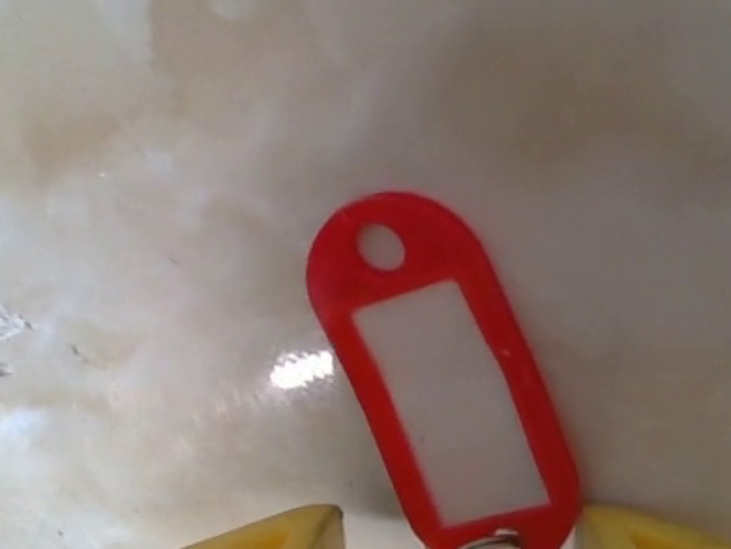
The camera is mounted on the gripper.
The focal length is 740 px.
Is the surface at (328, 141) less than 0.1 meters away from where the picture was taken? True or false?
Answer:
true
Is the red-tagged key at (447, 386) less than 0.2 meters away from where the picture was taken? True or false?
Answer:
true
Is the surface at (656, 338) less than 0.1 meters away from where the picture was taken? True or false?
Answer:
true
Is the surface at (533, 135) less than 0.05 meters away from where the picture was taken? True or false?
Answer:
false
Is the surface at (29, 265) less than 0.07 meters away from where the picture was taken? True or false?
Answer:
false
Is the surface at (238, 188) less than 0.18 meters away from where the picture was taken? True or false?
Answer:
true
